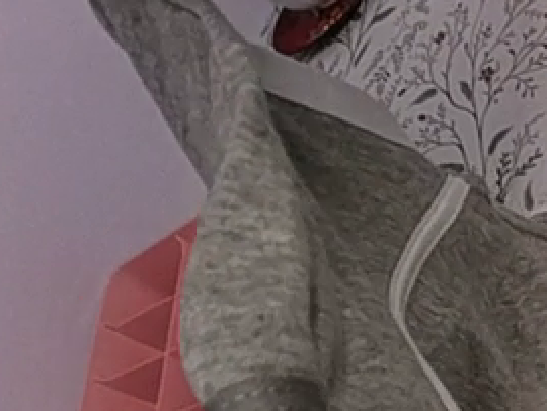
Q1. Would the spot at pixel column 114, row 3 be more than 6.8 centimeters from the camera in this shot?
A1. yes

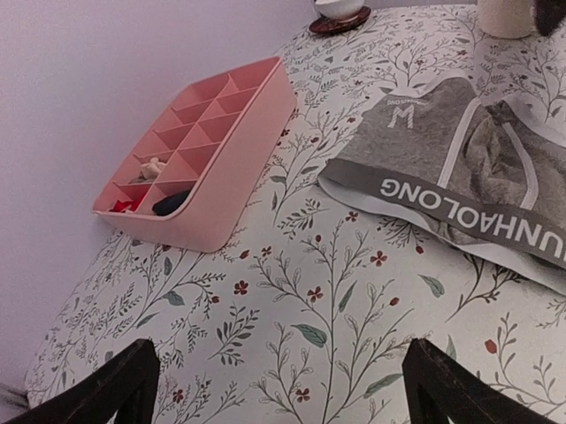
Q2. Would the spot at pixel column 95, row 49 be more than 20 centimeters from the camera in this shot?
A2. yes

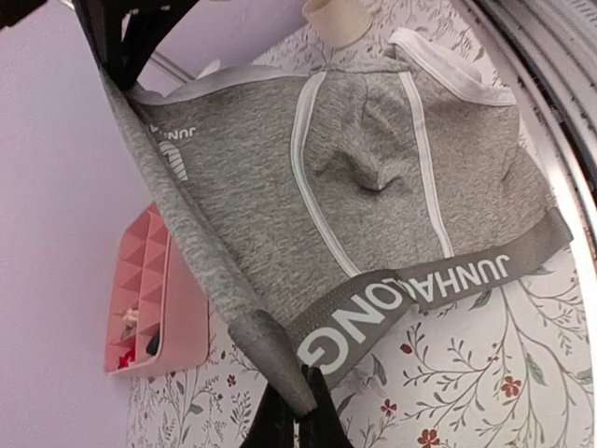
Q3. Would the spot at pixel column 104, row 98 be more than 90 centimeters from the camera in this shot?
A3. no

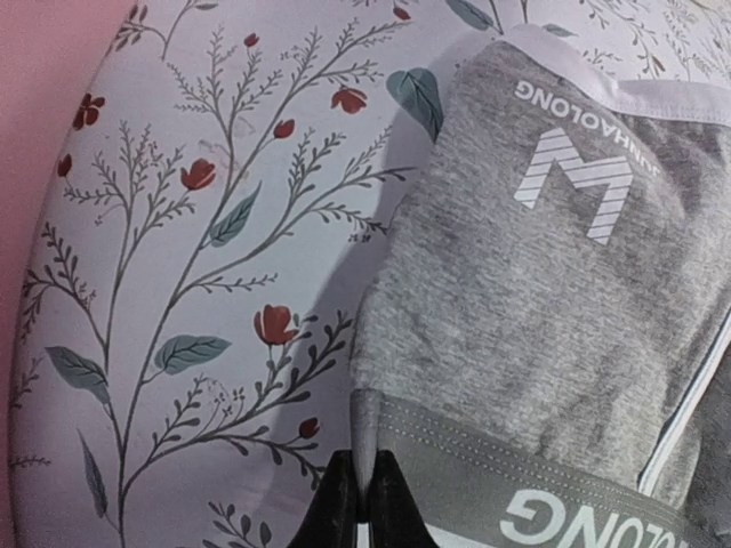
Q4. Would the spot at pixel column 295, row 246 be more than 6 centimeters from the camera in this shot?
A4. yes

